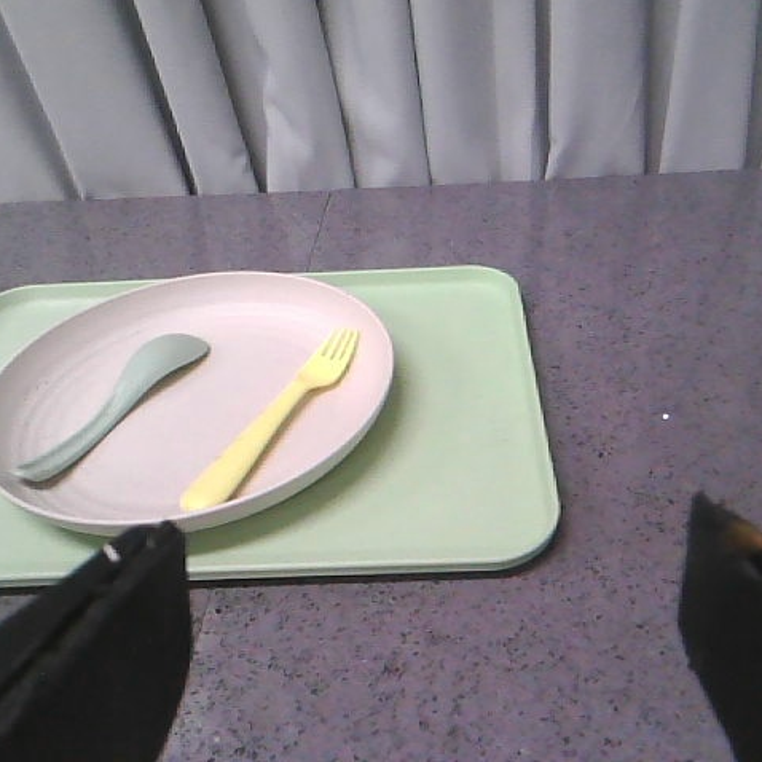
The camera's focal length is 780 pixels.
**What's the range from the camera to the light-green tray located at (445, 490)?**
roughly 0.391 m

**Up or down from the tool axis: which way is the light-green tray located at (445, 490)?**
down

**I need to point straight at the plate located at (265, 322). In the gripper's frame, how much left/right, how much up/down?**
0.104 m to the left and 0.088 m down

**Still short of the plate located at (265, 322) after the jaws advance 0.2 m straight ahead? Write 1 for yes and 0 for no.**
1

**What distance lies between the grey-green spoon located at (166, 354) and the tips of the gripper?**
roughly 0.392 m

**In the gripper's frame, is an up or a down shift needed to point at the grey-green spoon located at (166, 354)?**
down

